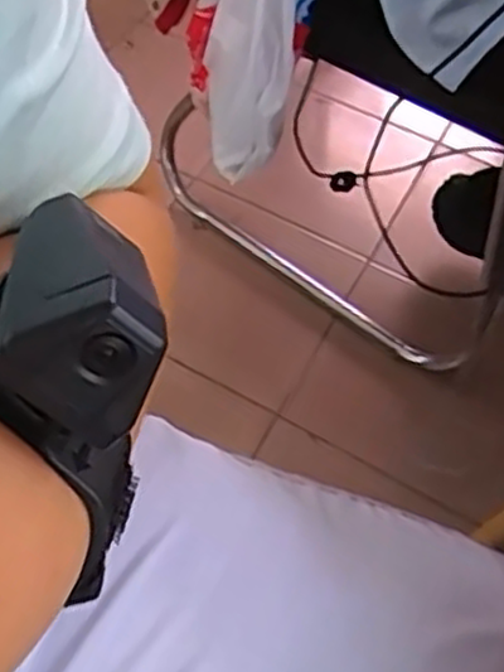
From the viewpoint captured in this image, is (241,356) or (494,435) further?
(241,356)

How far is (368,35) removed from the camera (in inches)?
40.47

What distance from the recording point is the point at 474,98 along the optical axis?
3.203ft

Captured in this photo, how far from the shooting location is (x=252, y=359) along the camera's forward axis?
137.5 cm

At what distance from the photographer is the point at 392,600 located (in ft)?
1.317

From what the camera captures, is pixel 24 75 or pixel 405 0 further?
pixel 405 0

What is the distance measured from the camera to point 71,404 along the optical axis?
178 mm

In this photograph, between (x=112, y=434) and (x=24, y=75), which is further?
(x=24, y=75)

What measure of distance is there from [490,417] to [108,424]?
109.6 cm

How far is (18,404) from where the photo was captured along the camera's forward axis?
0.641 feet

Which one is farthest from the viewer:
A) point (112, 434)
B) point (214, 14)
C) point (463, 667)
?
point (214, 14)

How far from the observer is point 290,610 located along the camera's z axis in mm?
389

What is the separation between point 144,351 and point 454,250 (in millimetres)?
1281

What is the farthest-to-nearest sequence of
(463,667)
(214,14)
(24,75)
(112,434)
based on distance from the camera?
(214,14), (463,667), (24,75), (112,434)

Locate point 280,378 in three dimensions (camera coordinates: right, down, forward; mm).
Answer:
(44, 64, 1363)

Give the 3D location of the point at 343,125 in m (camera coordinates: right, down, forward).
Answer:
(0.195, -0.446, 1.789)

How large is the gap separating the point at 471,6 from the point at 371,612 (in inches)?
28.06

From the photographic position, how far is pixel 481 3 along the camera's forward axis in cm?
88.8

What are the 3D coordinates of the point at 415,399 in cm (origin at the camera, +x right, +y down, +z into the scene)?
(23.5, 8.8, 127.4)

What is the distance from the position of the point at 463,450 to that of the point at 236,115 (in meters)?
0.569

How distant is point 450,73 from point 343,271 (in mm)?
519

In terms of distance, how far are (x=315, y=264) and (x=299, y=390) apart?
231mm

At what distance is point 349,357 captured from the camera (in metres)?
1.315
